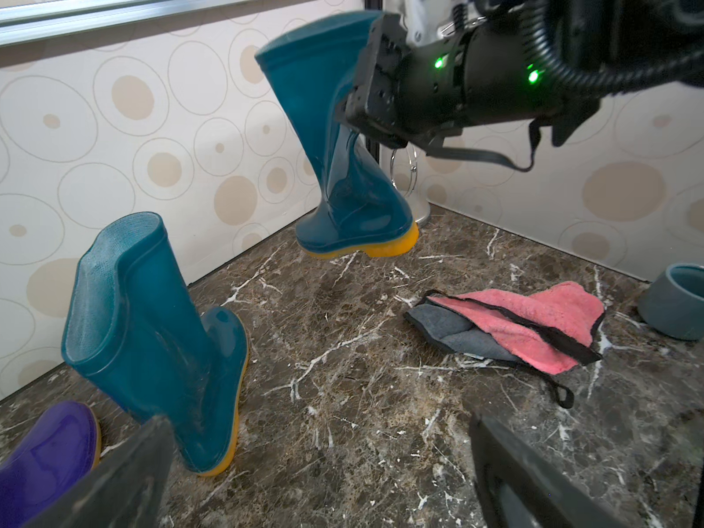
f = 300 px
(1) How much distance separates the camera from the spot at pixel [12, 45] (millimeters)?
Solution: About 314mm from the camera.
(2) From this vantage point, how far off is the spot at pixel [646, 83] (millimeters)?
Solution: 145mm or so.
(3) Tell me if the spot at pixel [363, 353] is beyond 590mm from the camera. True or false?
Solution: False
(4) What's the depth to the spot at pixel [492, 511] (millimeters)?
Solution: About 90mm from the camera.
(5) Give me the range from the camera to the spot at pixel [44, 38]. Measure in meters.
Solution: The depth is 0.314m.
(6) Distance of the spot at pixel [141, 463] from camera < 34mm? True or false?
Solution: False
